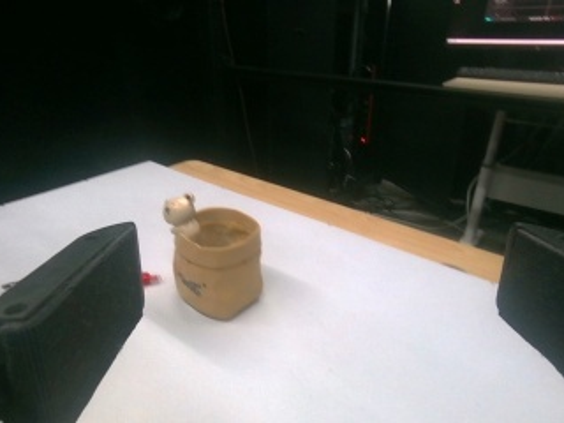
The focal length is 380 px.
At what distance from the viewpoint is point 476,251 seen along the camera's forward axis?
19.13 inches

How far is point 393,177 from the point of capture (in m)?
2.103

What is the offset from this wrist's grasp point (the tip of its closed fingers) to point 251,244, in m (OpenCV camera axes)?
(-0.033, 0.019, 0.209)

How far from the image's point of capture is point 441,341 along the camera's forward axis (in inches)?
12.67

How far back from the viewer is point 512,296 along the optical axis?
0.080m

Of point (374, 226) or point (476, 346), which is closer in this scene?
point (476, 346)

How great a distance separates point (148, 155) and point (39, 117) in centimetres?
40.6

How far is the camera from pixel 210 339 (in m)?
0.319

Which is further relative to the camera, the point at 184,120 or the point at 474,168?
the point at 474,168

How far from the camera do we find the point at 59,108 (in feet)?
3.583

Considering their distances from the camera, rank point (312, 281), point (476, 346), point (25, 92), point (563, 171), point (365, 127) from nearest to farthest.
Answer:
1. point (476, 346)
2. point (312, 281)
3. point (25, 92)
4. point (563, 171)
5. point (365, 127)

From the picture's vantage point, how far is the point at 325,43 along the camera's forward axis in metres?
1.461

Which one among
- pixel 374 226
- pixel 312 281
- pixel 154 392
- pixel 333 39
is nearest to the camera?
pixel 154 392

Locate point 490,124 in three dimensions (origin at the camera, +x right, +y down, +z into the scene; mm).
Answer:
(925, -387, 1699)

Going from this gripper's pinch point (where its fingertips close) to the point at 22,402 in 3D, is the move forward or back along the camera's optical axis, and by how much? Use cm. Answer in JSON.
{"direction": "back", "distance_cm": 5.5}

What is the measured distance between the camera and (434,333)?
330 millimetres

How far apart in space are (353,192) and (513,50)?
0.977 m

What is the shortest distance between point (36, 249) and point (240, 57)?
4.200 ft

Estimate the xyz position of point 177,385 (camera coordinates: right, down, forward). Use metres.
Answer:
(-0.077, 0.127, 0.278)

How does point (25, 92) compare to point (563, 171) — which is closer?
point (25, 92)

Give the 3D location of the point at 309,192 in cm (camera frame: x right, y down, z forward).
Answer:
(12.3, -8.4, 173.2)

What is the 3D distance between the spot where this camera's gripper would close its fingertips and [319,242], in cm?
35.5

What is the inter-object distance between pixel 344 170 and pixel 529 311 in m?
2.062

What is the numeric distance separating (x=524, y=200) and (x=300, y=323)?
5.231ft

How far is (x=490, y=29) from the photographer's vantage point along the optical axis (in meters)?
1.414

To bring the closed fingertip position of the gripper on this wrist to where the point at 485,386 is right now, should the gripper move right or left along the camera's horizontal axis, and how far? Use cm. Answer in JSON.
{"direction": "right", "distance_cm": 14.3}

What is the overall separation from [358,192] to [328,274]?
182.3cm
